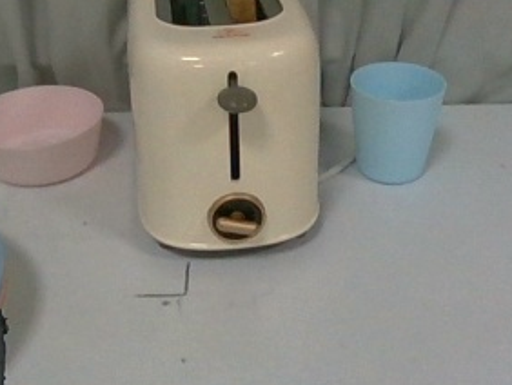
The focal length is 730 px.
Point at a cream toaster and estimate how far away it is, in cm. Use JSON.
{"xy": [224, 89], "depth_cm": 44.1}
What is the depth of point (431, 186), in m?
0.598
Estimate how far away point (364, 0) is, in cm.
64.6
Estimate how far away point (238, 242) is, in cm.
50.1
